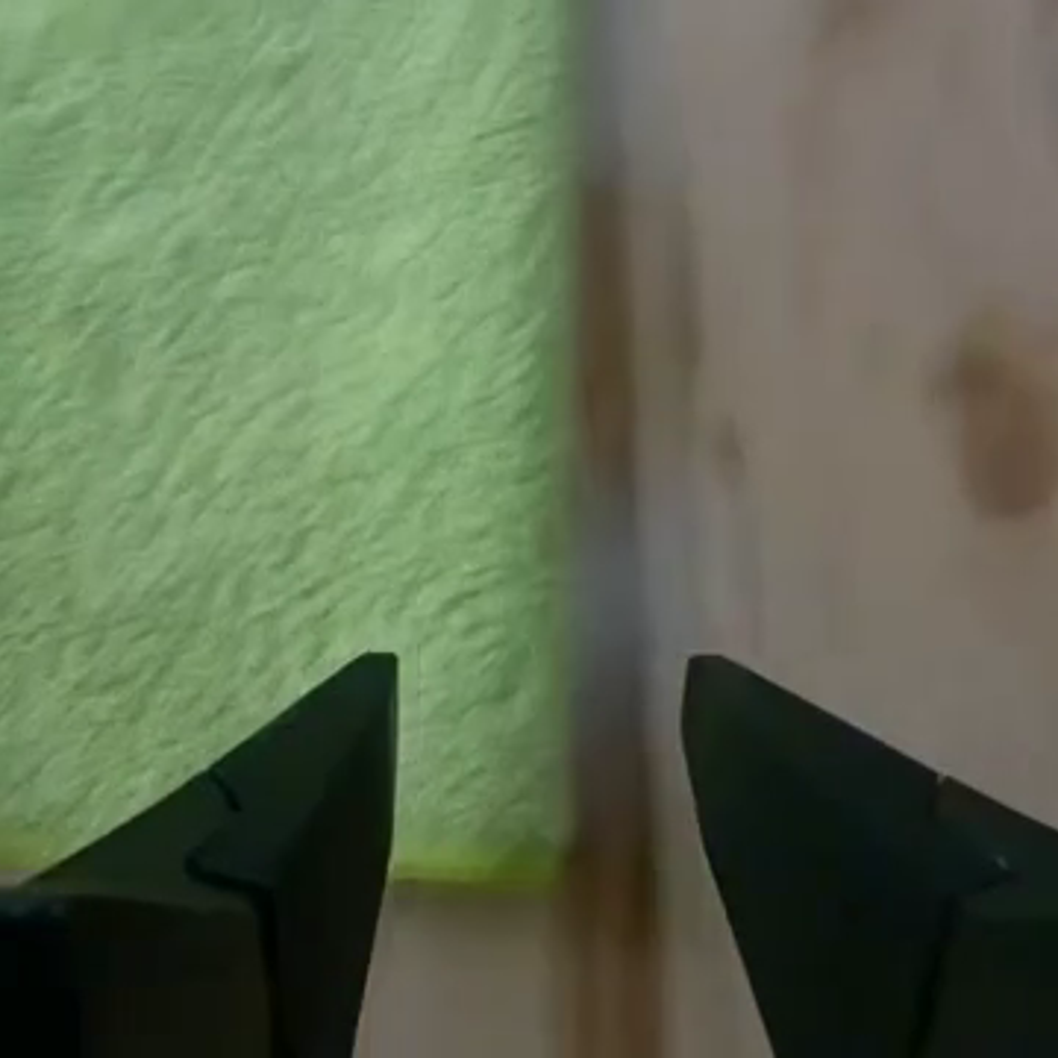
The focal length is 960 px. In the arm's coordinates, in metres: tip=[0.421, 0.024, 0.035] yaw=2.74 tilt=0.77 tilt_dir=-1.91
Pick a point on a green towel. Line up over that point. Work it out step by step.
Green towel: pixel (154, 468)
Spot straight below the gripper: (554, 779)
Error right in the picture ≈ -0.073 m
Error up in the picture ≈ 0.058 m
Picture right, in the arm's axes = (cos(yaw), sin(yaw)) = (cos(2.74), sin(2.74)) = (-0.920, 0.391)
Picture up, in the arm's axes = (-sin(yaw), cos(yaw)) = (-0.391, -0.920)
Move = error right · picture right + error up · picture up = -0.073 · (-0.920, 0.391) + 0.058 · (-0.391, -0.920) = (0.044, -0.082) m
Target = tip + move = (0.421, 0.024) + (0.044, -0.082) = (0.465, -0.058) m
Distance to move = √(0.044² + (-0.082)²) = 0.093 m
Lined up already (within 0.02 m)? 0.093 ≥ 0.02, so no
